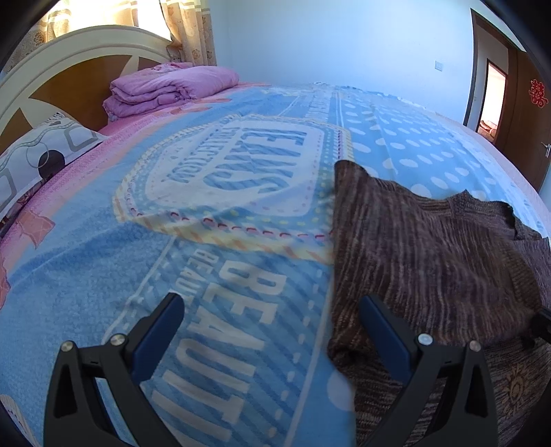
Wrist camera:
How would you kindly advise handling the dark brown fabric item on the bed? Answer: Pinch an edge gently and lift slowly
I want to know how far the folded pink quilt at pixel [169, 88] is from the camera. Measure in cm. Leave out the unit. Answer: 55.9
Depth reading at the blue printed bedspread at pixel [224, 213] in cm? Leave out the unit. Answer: 17.5
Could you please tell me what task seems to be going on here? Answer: Possibly folding or picking up clothing
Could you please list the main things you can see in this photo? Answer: Bed, printed bedspread, dark garment, folded blanket, pillow, curtain, door, gripper fingers
